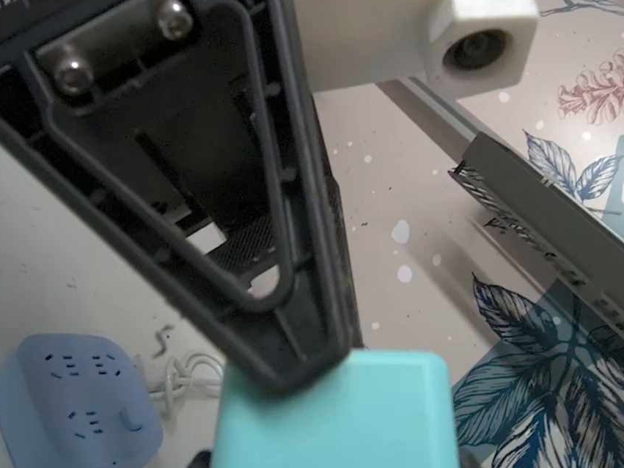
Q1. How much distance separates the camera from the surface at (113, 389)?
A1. 0.370m

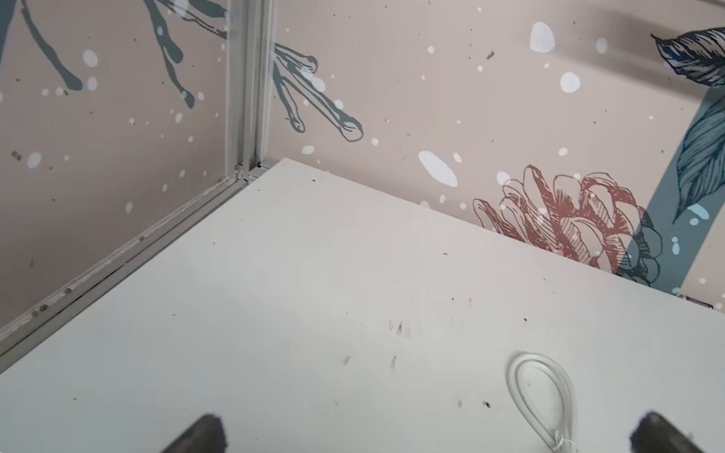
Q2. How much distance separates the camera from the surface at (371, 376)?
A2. 0.354m

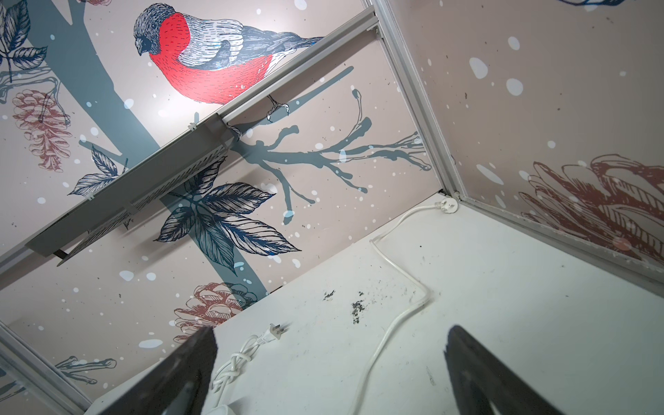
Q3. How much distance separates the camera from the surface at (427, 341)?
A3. 0.293m

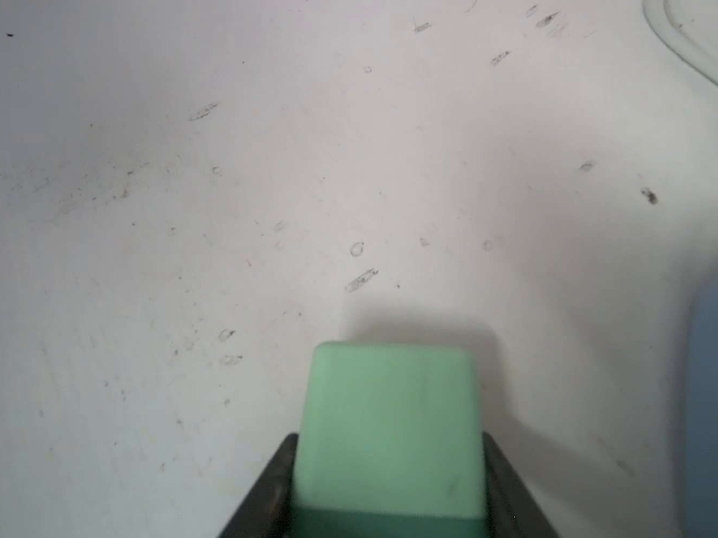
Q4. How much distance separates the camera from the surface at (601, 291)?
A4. 0.113m

